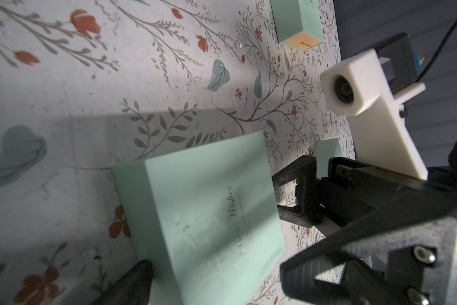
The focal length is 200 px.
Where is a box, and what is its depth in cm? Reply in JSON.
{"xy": [198, 199], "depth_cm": 9.7}
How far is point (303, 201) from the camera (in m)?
0.18
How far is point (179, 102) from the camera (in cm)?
13.5
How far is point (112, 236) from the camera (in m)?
0.10
